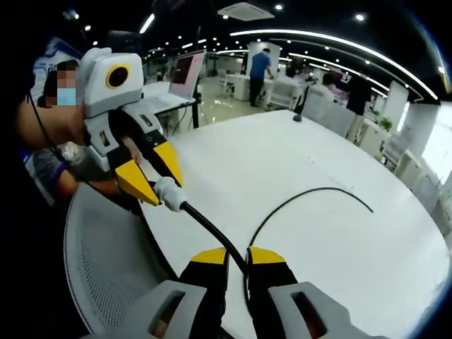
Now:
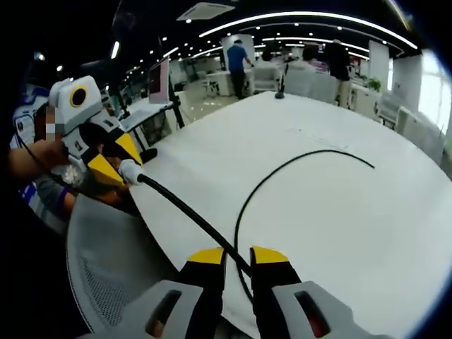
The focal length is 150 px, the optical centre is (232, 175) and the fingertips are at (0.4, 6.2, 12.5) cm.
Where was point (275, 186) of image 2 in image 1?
[284, 217]
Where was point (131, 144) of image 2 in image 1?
[172, 156]
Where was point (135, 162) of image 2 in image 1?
[176, 183]
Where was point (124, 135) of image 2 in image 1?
[165, 144]
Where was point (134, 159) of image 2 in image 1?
[174, 177]
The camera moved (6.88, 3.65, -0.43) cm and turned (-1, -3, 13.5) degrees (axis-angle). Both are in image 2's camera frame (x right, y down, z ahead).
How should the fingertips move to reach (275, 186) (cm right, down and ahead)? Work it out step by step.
Match in image 1: (284, 217)
Lens distortion: too large to triangulate
Depth: about 35.9 cm
Right of the camera: about 10.6 cm
Down from the camera: about 2.8 cm
From the fingertips = (right, down, depth) - fingertips = (10.6, 2.8, 35.9) - (0.4, 6.2, 12.5) = (10.2, -3.4, 23.4) cm
Between the fingers? no
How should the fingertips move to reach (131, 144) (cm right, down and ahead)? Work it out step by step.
Match in image 1: (172, 156)
Lens distortion: too large to triangulate
Depth: about 14.2 cm
Right of the camera: about -11.7 cm
Down from the camera: about -3.6 cm
From the fingertips = (right, down, depth) - fingertips = (-11.7, -3.6, 14.2) - (0.4, 6.2, 12.5) = (-12.1, -9.8, 1.7) cm
Between the fingers? no
